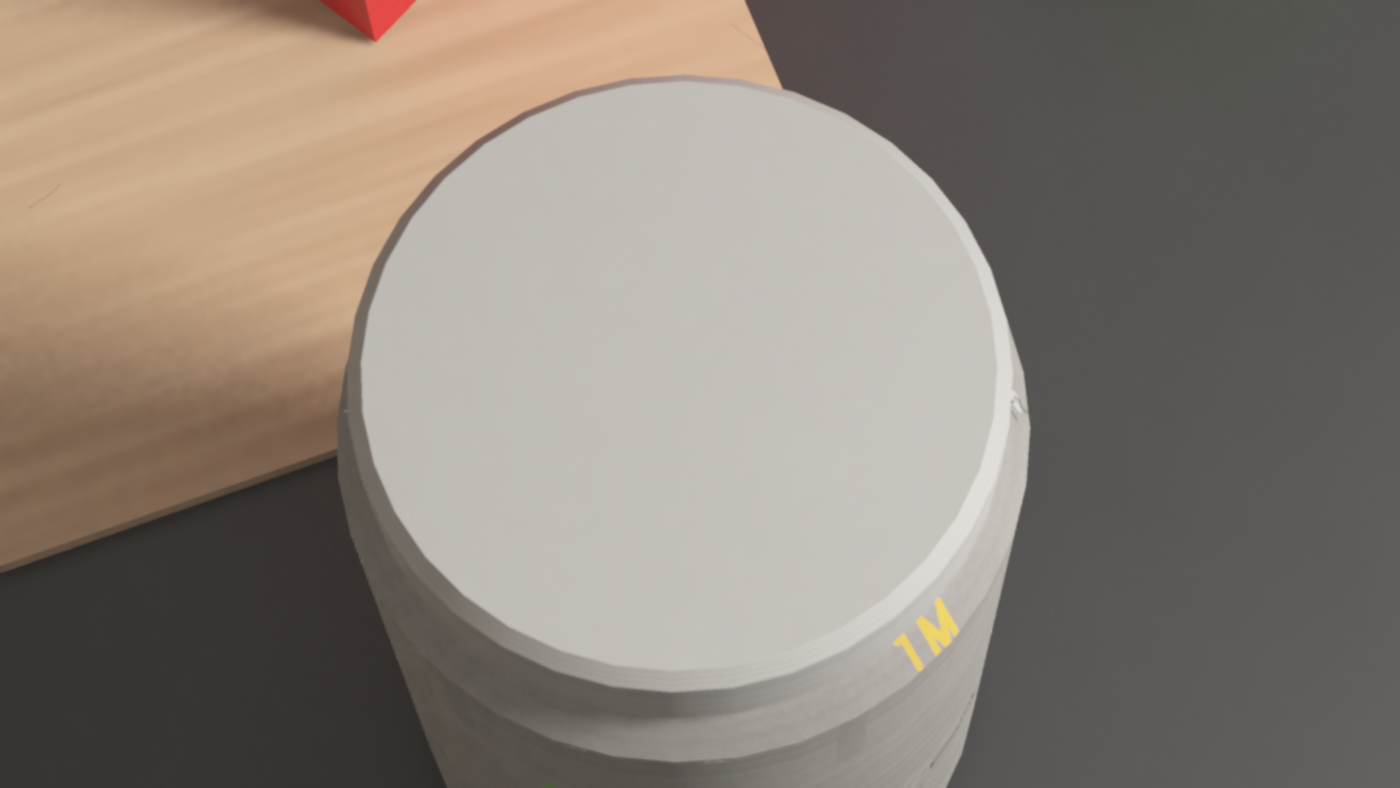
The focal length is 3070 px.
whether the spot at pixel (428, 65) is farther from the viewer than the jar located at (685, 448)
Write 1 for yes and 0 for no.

1

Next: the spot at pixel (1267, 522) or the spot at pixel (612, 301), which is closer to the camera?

Between the spot at pixel (1267, 522) and the spot at pixel (612, 301), the lens is nearest to the spot at pixel (612, 301).

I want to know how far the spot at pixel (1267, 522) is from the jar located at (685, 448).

Between the spot at pixel (1267, 522) and the jar located at (685, 448), the distance is 160 millimetres.

